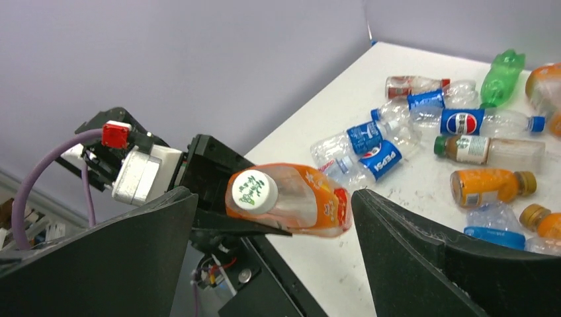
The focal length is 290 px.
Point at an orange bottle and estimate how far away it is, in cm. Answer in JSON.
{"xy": [481, 186], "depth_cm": 48.1}
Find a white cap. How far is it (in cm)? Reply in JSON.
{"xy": [254, 186], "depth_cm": 19.8}
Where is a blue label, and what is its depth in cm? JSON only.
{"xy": [382, 158], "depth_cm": 60.4}
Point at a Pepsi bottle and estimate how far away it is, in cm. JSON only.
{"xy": [491, 122], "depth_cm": 56.6}
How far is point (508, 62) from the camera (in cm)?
61.4
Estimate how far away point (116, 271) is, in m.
0.08
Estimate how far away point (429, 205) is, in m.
0.55
